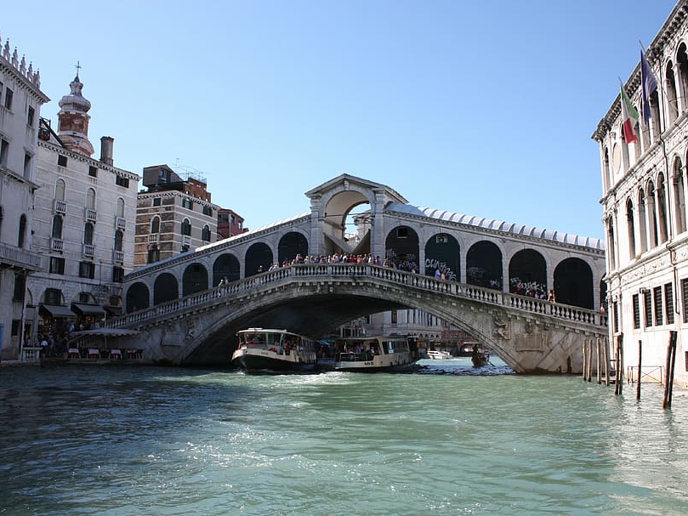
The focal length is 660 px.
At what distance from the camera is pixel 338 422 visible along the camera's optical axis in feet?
41.7

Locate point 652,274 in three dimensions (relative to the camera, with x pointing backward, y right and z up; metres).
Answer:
(-18.89, 8.89, -0.47)

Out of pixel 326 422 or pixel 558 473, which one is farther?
pixel 326 422

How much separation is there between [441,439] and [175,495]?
15.6 feet

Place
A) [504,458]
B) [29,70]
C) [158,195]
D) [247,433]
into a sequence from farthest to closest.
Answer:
[158,195] → [29,70] → [247,433] → [504,458]

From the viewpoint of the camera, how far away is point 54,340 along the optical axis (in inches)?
1333

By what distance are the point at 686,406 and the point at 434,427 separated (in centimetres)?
578

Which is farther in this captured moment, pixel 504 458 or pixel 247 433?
pixel 247 433

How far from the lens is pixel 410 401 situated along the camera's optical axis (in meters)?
16.7

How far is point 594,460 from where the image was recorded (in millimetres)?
8899

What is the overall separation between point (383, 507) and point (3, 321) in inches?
979

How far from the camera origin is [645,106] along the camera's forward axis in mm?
18133

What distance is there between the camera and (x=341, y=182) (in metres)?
32.9

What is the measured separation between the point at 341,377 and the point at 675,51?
55.8 feet

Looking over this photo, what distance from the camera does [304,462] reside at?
8908 millimetres

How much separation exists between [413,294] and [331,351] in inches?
1134

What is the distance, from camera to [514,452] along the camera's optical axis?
31.0 feet

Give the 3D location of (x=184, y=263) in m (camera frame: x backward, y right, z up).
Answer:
(-37.15, -8.95, -0.33)

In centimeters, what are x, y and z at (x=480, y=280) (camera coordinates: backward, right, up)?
(-3021, 628, -105)

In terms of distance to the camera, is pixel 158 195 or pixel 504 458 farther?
pixel 158 195

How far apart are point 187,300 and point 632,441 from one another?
82.0ft

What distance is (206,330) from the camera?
103 ft

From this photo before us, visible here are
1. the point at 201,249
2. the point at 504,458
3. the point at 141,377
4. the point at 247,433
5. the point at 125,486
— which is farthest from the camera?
the point at 201,249
